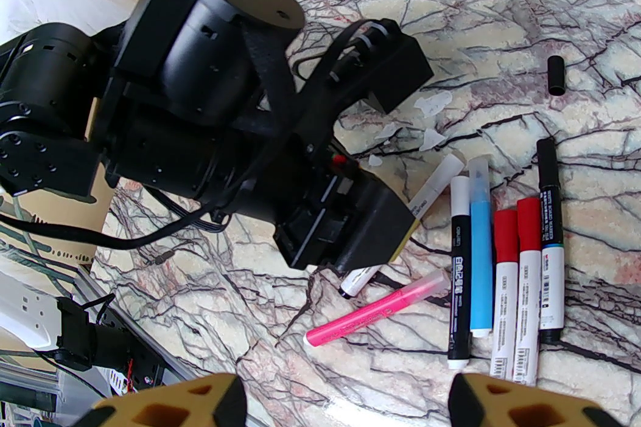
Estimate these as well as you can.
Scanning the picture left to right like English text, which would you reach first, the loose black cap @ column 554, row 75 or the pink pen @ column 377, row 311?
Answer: The pink pen
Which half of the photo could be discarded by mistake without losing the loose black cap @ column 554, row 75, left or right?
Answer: Left
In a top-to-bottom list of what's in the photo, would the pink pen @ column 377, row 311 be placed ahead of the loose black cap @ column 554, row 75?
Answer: No
